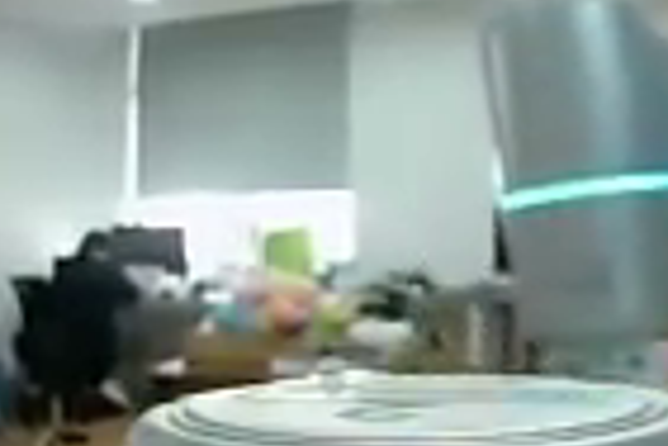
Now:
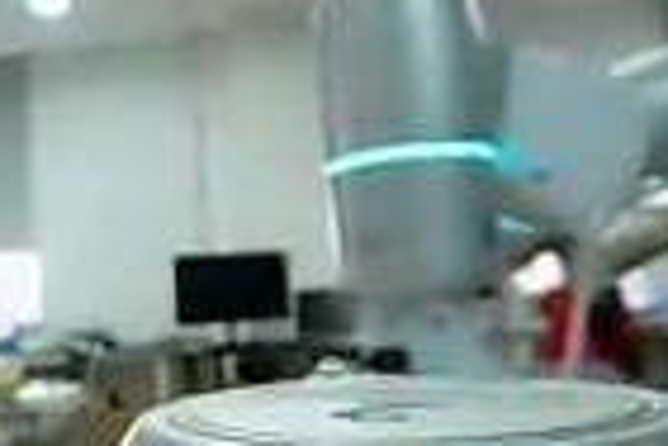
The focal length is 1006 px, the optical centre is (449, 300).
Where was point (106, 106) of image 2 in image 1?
[430, 54]
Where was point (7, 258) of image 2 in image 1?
[322, 196]
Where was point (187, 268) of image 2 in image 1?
[505, 218]
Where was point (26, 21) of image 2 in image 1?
out of view
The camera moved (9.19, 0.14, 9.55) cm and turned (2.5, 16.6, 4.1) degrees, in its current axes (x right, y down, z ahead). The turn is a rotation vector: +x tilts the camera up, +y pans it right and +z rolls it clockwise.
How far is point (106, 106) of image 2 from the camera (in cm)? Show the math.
In image 1: (430, 54)
Lens distortion: too large to triangulate
Depth ≈ 493.8 cm
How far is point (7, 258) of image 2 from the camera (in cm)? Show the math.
In image 1: (322, 196)
Lens distortion: too large to triangulate
Depth ≈ 491.1 cm
